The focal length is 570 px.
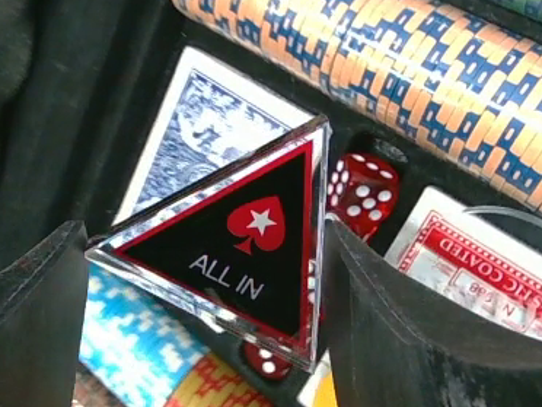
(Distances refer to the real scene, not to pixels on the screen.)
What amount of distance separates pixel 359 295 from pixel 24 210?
0.172m

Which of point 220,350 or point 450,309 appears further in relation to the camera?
point 220,350

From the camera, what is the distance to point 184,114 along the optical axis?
8.48 inches

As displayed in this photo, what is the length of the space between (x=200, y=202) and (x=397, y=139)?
7.6cm

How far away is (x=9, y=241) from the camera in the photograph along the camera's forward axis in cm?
22.9

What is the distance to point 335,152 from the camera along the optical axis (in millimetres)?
193

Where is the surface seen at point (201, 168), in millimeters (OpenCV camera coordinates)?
(-26, -13, 215)

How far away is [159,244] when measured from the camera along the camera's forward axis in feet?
0.448

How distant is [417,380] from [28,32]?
0.630 feet

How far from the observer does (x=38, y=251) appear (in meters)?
0.118

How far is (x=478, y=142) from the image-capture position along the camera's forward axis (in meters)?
0.151

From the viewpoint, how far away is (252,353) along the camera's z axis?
0.218 metres

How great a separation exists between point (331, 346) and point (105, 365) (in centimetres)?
13.4

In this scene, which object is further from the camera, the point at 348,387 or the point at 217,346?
the point at 217,346

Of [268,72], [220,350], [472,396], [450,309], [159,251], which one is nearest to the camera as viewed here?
[472,396]

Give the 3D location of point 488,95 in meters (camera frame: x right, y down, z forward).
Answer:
(0.055, -0.027, 0.146)

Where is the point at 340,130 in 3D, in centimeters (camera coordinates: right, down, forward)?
(2.3, -2.4, 19.0)

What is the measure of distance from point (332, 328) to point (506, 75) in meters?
0.078

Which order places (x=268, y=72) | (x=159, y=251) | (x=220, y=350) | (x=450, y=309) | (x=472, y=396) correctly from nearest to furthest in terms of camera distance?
(x=472, y=396)
(x=450, y=309)
(x=159, y=251)
(x=268, y=72)
(x=220, y=350)

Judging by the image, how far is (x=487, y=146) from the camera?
15.0cm

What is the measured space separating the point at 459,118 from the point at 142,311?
143mm

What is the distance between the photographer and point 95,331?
0.740 ft

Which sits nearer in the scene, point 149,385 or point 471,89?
point 471,89
